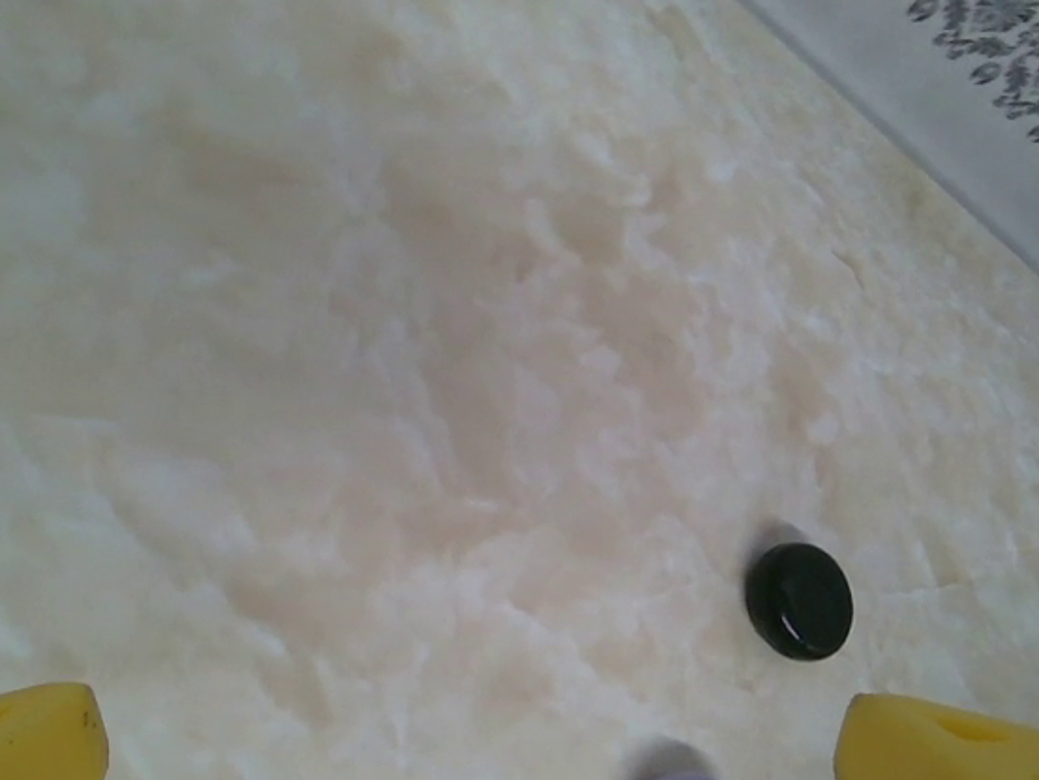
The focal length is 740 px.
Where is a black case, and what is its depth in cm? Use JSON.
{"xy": [799, 600], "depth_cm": 29.8}
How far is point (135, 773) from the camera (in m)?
0.196
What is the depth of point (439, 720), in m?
0.238
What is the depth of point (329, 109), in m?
0.270
